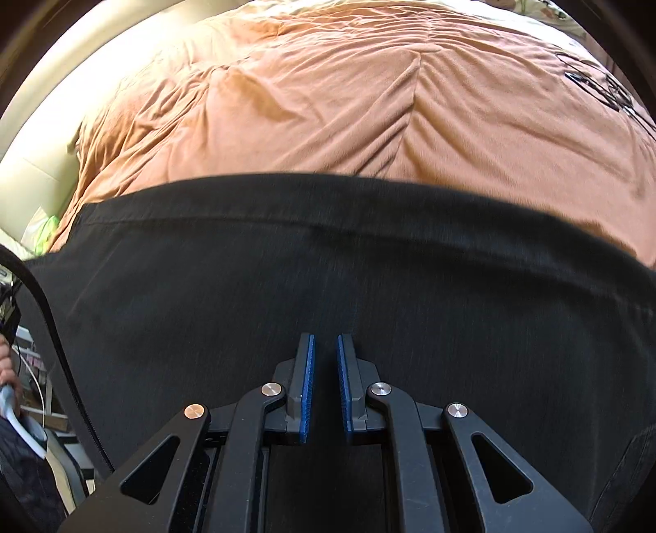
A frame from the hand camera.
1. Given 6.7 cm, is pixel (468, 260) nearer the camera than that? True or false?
false
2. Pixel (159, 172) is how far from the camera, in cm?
27.6 cm
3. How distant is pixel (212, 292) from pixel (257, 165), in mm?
128 mm
